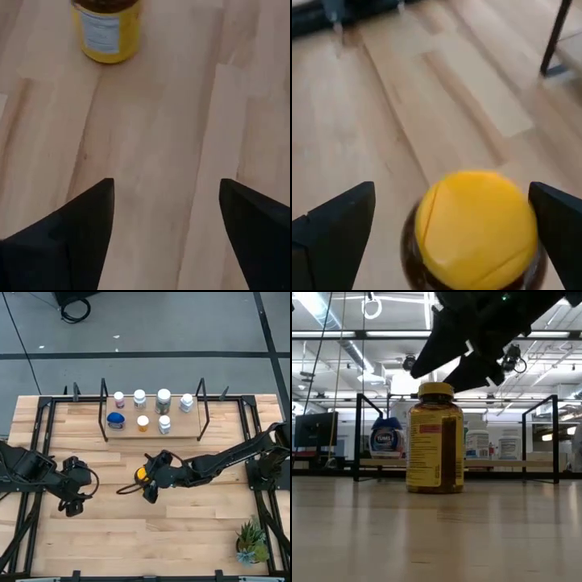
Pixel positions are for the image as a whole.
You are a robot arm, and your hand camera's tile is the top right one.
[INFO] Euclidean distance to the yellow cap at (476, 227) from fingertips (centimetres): 1.8
